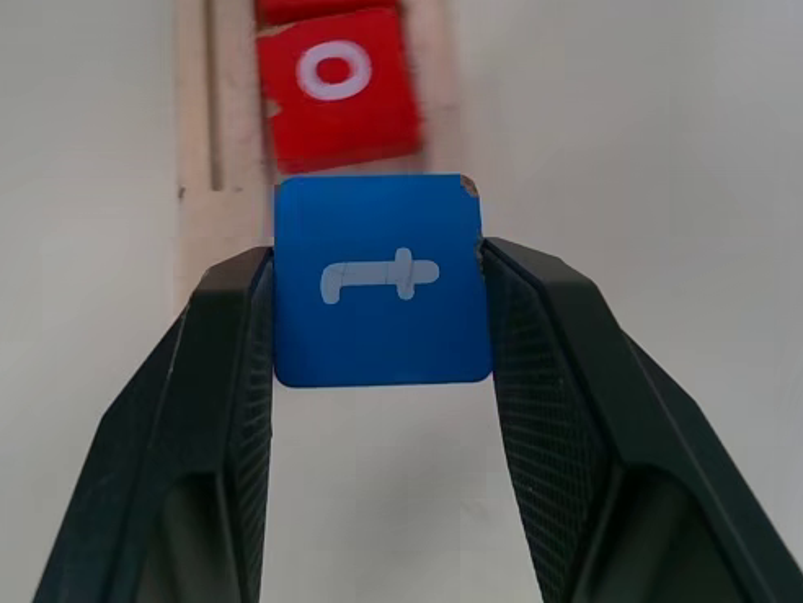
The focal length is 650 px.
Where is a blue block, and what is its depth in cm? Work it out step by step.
Location: (379, 280)
Edge pixels: (379, 177), (383, 383)
Size in the image = sqrt((383 - 379)^2 + (383 - 177)^2) = 206 px
True size ≈ 3.1 cm
Depth = focal length * true size / size in the image = 650 * 3.1 / 206 = 9.8 cm
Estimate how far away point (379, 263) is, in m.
0.10
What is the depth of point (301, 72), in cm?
13.0
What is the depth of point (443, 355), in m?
0.09
